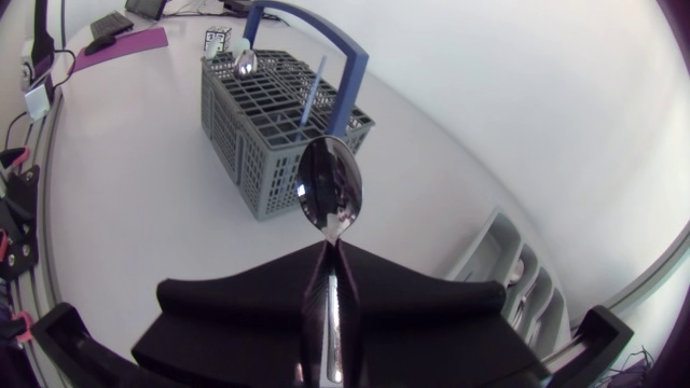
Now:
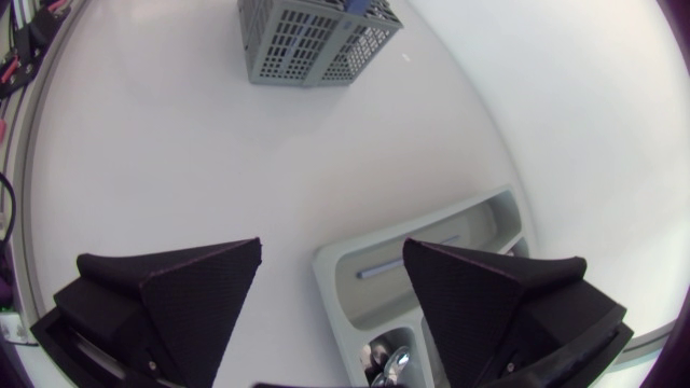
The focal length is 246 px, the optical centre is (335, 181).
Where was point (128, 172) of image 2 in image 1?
hidden
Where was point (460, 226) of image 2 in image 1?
[472, 263]
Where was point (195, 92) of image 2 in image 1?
[211, 245]
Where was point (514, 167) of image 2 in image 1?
[495, 178]
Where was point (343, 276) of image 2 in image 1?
hidden
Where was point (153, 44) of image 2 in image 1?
[143, 199]
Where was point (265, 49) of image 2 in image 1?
[267, 193]
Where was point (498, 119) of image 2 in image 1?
[466, 141]
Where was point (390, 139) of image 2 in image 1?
[390, 220]
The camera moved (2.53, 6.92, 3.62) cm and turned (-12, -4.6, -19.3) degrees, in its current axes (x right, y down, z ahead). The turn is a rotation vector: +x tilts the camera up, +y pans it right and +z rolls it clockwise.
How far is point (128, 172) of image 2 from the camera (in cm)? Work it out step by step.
In image 1: hidden, so can't triangulate
Depth ~ 16.3 cm
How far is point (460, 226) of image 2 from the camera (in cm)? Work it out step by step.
In image 1: (472, 263)
Lens distortion: too large to triangulate
Depth ~ 32.3 cm
